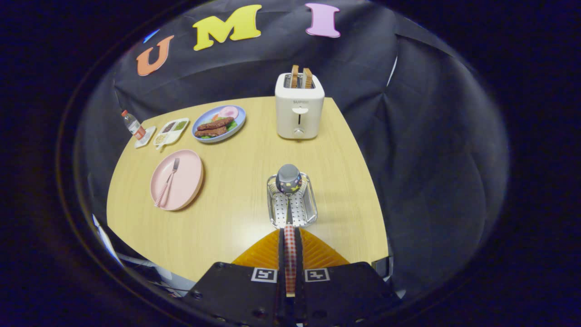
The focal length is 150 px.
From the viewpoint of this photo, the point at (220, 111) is 490 mm away.
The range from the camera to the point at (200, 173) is 321 mm.
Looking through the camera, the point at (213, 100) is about 638 mm away.
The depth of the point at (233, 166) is 375 mm.
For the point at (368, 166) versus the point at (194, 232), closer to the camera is the point at (194, 232).
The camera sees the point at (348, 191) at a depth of 343 mm.
